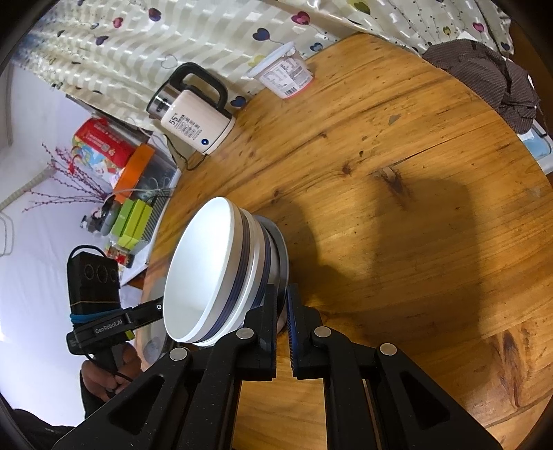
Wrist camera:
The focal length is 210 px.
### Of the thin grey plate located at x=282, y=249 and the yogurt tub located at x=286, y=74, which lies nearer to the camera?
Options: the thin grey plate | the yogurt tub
the thin grey plate

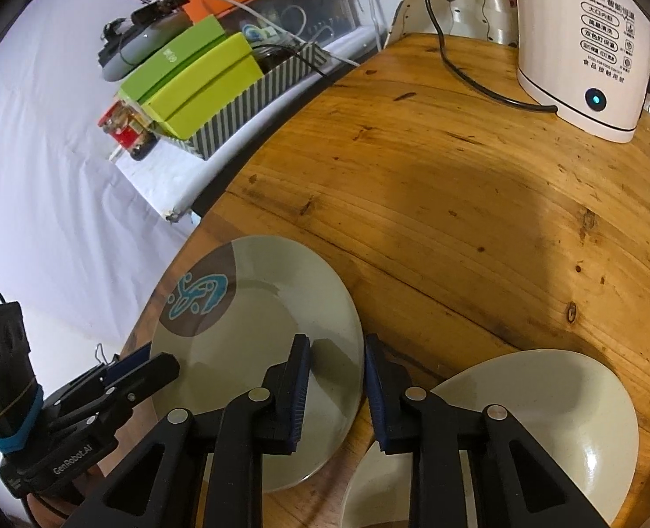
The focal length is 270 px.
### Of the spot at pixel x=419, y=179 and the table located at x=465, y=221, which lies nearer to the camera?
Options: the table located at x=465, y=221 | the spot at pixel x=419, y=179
the table located at x=465, y=221

